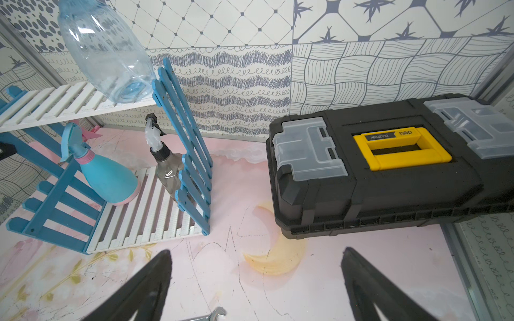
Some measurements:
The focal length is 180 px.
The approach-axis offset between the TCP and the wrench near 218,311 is 115 millimetres.
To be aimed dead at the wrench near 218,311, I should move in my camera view down.
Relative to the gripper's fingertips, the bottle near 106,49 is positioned 194 millimetres to the left, 100 millimetres up and 200 millimetres forward.
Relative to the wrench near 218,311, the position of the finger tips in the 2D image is higher.
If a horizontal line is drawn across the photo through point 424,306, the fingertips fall above it.
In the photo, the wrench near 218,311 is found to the left of the gripper.
